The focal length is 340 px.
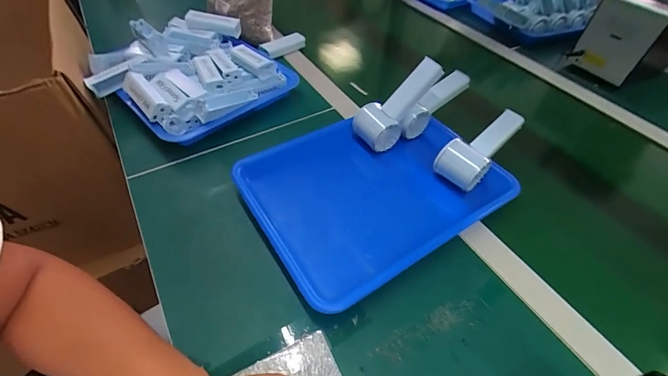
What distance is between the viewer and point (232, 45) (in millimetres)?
696

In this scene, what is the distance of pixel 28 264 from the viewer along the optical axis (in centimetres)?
31.5

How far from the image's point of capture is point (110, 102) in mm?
592

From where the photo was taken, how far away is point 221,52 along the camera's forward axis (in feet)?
2.082

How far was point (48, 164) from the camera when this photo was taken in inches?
20.99

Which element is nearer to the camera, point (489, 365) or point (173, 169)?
point (489, 365)

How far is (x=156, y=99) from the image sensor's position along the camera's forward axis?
51.8 cm

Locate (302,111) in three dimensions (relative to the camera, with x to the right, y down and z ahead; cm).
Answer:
(-5.3, -13.0, 57.3)

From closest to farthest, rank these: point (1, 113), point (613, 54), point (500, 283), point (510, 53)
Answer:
point (500, 283)
point (1, 113)
point (613, 54)
point (510, 53)

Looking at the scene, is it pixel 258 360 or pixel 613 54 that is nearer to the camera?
pixel 258 360

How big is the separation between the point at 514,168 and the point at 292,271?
0.903m

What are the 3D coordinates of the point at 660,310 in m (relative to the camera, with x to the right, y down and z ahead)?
(0.404, 0.151, 0.414)

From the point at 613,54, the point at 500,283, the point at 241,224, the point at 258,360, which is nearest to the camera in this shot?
the point at 258,360

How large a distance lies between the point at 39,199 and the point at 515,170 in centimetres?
115.8

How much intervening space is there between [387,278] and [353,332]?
66mm

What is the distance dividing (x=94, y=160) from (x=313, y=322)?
0.435 meters

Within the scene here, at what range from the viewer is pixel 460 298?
373 millimetres

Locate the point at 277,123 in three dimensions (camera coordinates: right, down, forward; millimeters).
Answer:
(-96, -109, 569)

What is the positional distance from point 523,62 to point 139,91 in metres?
0.876

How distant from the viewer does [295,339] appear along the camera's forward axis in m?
0.343

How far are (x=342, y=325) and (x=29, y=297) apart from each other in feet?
0.972

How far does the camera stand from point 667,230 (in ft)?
3.548

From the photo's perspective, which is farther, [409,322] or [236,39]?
[236,39]
